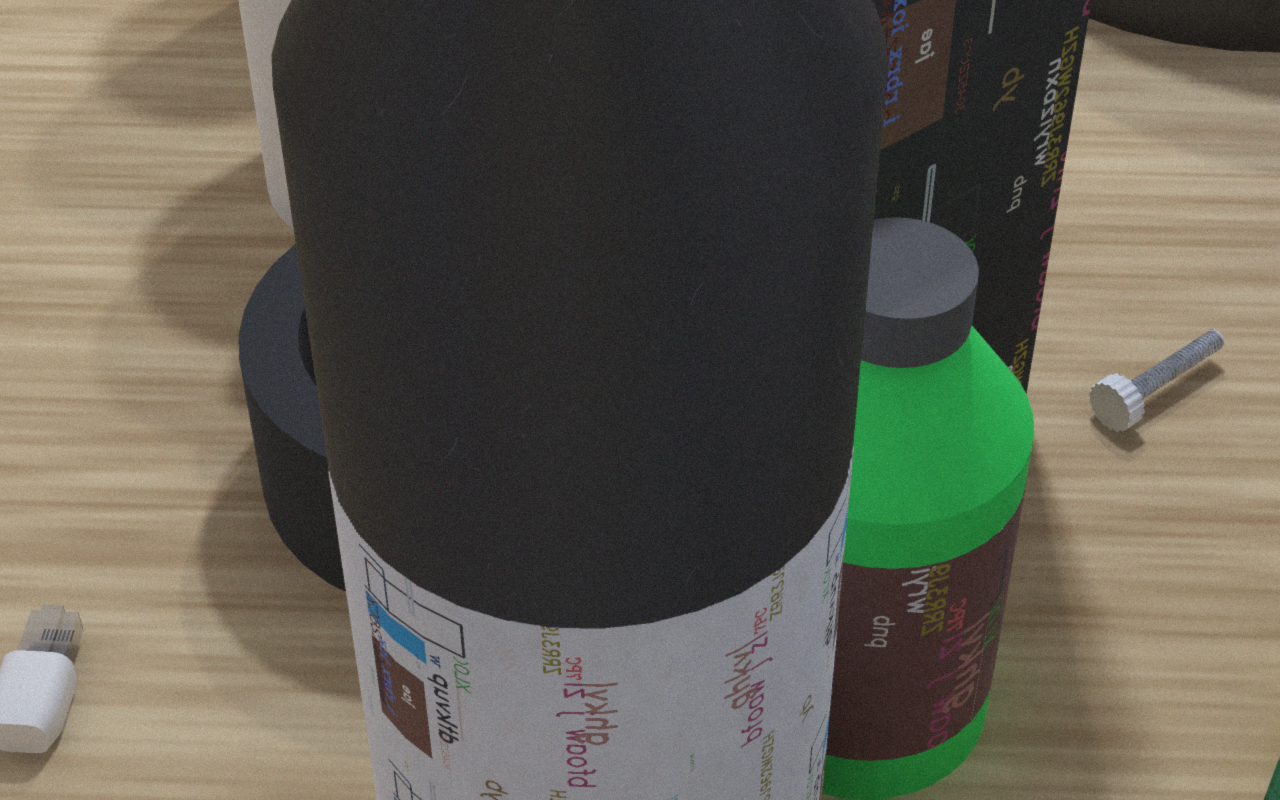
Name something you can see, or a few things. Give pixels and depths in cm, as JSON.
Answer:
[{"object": "bolt", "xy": [1128, 395], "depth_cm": 58.1}]

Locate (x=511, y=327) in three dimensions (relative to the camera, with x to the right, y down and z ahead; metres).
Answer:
(-0.017, -0.010, 0.299)

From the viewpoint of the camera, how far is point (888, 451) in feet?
1.438

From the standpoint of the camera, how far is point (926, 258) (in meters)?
0.436

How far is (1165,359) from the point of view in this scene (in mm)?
596

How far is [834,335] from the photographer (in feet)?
1.072

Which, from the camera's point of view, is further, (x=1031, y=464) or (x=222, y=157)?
(x=222, y=157)

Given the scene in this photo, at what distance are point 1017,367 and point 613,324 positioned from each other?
30.1 centimetres

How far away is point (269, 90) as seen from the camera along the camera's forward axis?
0.617 metres

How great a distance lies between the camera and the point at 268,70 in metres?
0.611

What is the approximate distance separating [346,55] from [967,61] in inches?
8.83

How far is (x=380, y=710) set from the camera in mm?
389

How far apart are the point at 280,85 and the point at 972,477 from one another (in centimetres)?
18.7

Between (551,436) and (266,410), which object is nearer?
(551,436)

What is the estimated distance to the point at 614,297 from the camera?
0.967 feet

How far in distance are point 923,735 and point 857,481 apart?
0.264 feet

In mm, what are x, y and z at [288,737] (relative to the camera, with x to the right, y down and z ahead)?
(-82, 79, 519)

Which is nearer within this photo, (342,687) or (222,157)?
(342,687)
